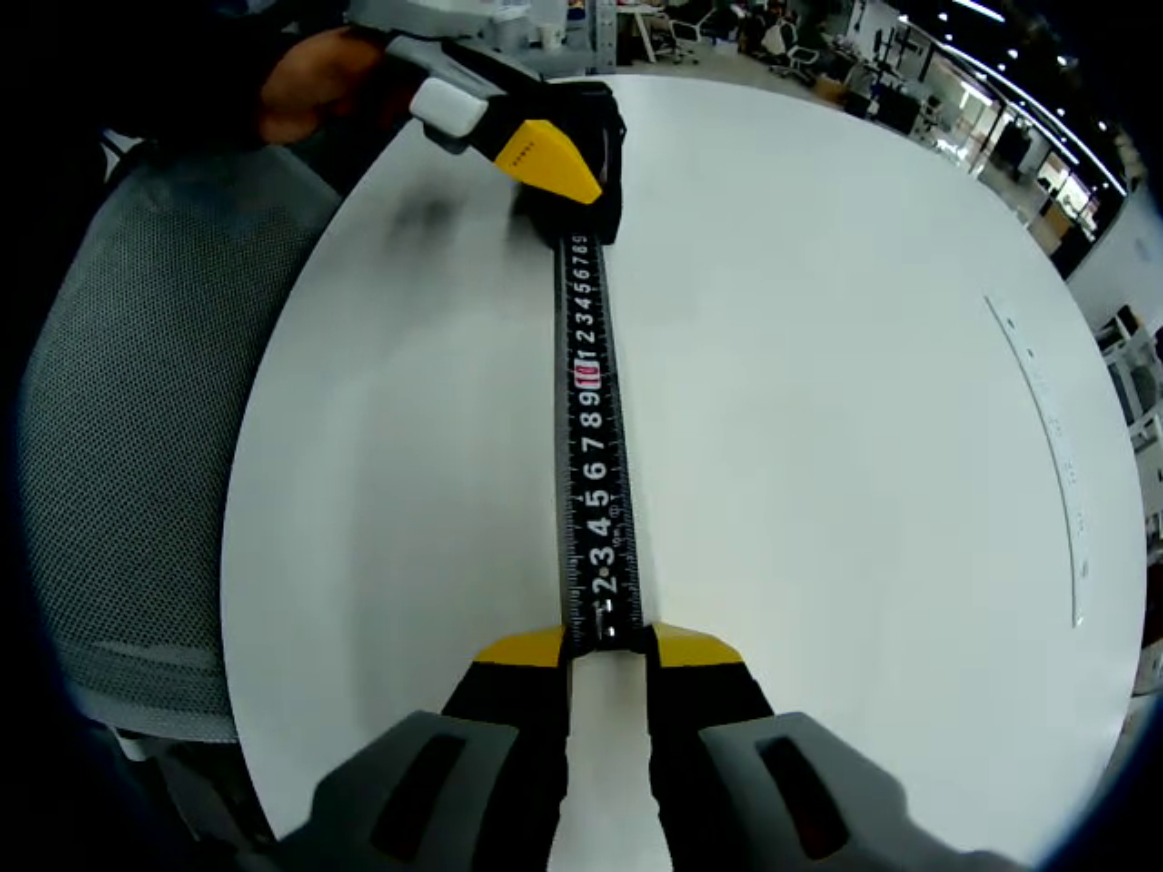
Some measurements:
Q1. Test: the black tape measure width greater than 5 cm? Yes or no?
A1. no

